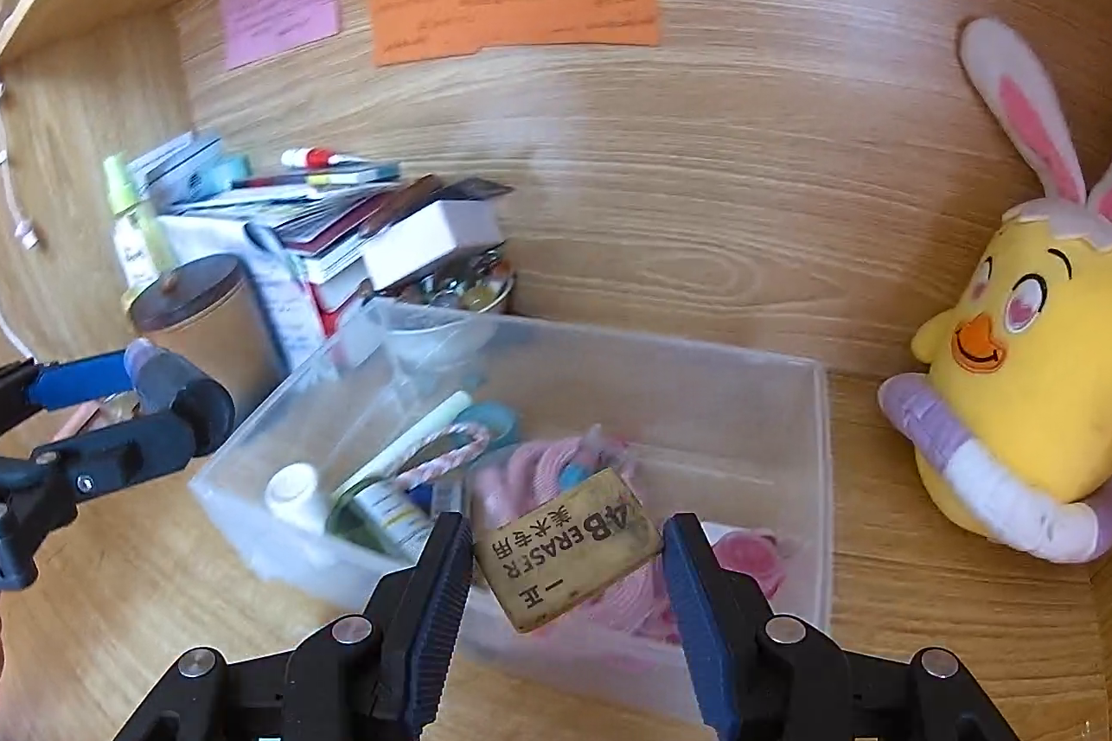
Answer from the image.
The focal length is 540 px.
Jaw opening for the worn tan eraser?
24 mm

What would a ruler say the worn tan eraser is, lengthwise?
40 mm

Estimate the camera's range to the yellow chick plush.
171 mm

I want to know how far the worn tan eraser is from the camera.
120 mm

